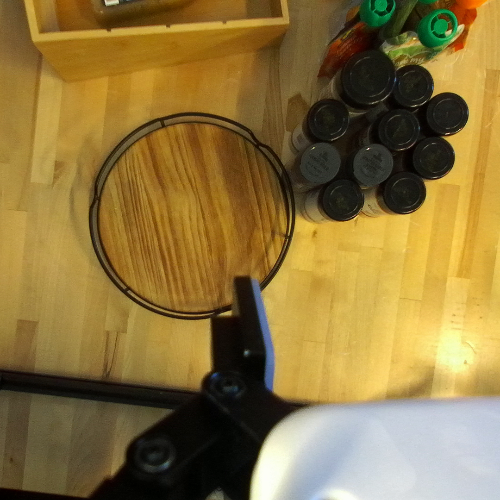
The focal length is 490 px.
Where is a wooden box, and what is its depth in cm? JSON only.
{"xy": [214, 28], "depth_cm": 51.4}
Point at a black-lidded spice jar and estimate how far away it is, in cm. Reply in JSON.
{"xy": [334, 200], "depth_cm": 50.0}
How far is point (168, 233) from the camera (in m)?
0.59
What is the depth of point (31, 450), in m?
0.63
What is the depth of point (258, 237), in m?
0.59
